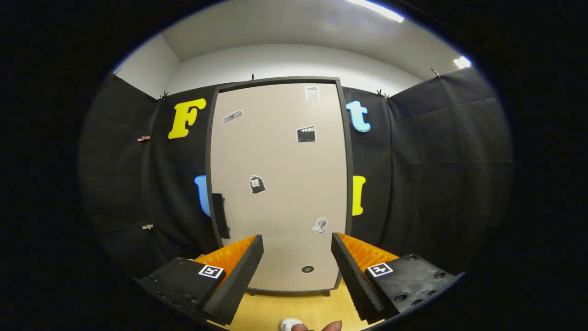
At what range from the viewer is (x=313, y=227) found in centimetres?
37.7

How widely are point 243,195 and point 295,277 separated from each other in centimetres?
36.8

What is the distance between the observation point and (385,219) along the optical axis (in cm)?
100.5

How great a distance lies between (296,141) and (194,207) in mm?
790

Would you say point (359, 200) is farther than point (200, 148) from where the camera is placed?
Yes

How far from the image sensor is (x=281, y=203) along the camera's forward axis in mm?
375

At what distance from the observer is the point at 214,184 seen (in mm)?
378

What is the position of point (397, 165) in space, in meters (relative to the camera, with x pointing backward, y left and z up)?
(-0.926, -0.721, 0.048)

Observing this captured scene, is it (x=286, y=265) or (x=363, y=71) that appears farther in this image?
(x=363, y=71)

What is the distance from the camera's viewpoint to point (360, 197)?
3.195 feet

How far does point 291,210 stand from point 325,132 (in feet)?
0.80

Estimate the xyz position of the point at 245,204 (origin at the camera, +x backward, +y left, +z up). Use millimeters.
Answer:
(-378, 140, -101)

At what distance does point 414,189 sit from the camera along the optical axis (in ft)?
2.52

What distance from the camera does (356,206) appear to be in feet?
3.18

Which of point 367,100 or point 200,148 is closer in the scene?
point 200,148

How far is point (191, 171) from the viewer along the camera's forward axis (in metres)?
0.74

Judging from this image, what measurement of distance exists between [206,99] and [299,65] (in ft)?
2.76
